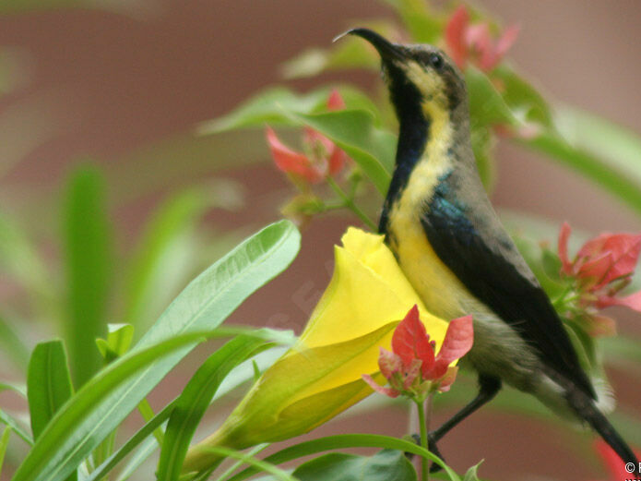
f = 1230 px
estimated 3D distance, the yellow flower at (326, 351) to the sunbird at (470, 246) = 46 mm
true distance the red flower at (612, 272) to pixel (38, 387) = 104 mm
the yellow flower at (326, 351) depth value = 204 mm
